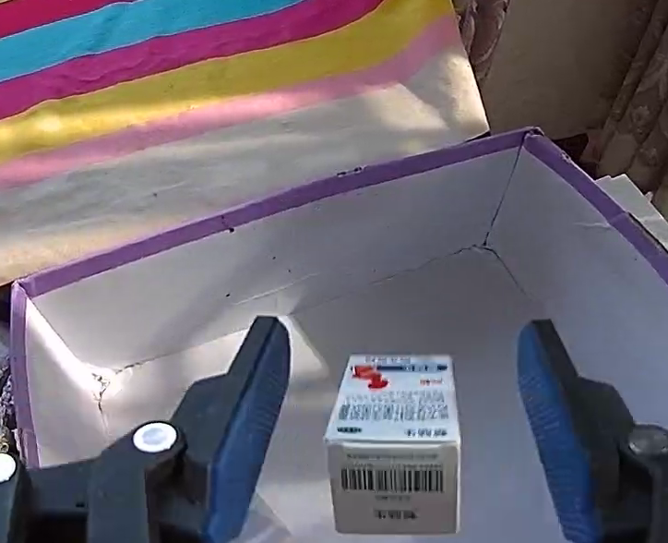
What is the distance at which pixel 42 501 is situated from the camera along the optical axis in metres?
0.07

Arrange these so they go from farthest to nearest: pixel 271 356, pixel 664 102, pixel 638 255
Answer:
pixel 664 102, pixel 638 255, pixel 271 356

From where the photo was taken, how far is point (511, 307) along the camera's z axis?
0.36 m

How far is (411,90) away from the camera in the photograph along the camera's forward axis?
12.90 inches

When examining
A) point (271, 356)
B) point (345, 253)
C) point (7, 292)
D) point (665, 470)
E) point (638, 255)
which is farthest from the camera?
point (345, 253)

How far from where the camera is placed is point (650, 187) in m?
0.91

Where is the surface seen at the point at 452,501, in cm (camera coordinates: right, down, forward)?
(2.2, 4.6, 10.3)

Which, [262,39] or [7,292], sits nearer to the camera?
[7,292]

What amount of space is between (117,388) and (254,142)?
6.69 inches

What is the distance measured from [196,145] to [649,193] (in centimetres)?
89.7

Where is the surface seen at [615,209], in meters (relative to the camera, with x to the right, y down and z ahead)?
(0.148, -0.030, 0.273)

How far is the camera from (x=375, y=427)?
108mm

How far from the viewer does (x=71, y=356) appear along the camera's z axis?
29.1 cm

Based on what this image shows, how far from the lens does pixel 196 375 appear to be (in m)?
0.34

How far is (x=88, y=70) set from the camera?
0.33 metres

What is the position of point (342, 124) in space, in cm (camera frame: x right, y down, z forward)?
(0.4, -8.2, 31.0)

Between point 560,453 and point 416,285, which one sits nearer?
point 560,453

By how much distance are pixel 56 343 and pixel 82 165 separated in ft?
0.31

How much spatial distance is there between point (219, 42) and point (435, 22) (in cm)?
14.4

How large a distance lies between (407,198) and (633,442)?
245 millimetres

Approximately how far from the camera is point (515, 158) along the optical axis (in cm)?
31.7

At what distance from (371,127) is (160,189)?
0.398 ft
